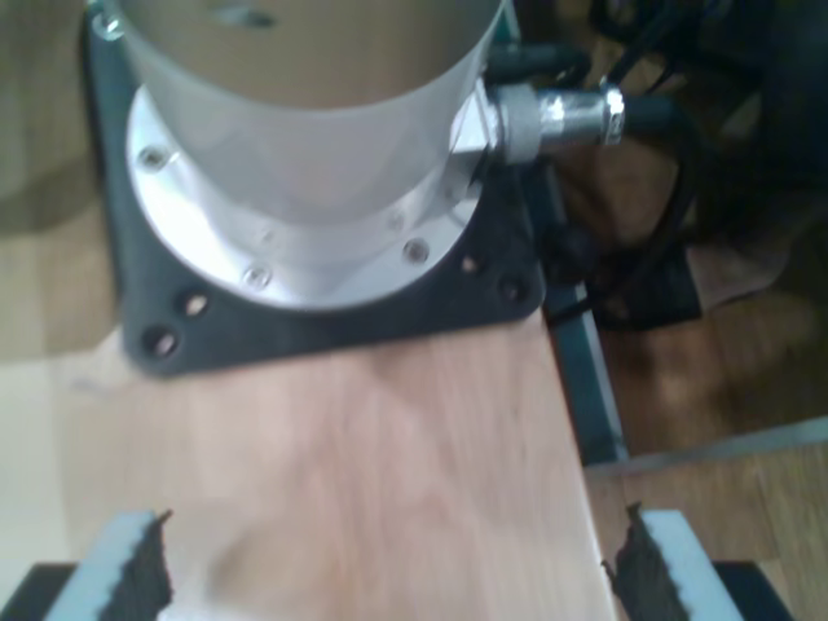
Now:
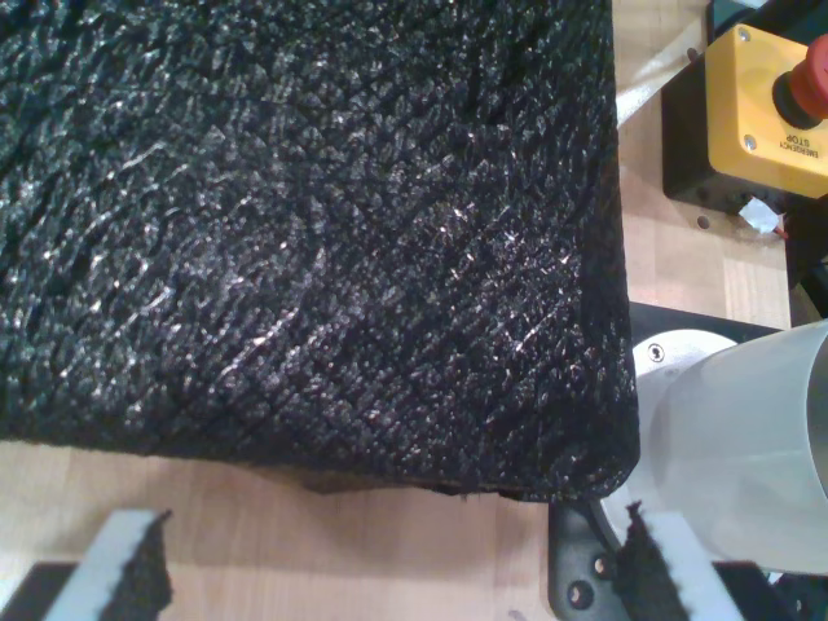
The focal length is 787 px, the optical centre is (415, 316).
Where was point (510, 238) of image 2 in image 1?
out of view
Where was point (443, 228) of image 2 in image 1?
out of view
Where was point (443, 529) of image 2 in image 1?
out of view
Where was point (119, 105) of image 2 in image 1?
out of view
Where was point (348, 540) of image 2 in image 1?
out of view
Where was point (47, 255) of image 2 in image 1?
out of view
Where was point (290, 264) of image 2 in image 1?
out of view
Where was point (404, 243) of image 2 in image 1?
out of view
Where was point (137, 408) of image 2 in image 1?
out of view
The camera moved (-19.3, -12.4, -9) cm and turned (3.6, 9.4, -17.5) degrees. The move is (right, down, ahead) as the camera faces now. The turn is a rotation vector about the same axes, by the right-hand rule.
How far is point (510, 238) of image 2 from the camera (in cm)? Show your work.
Same point in image 1: out of view, so can't triangulate
Estimated depth ≈ 25.6 cm
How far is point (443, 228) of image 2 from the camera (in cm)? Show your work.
Same point in image 1: out of view, so can't triangulate
Estimated depth ≈ 24.8 cm
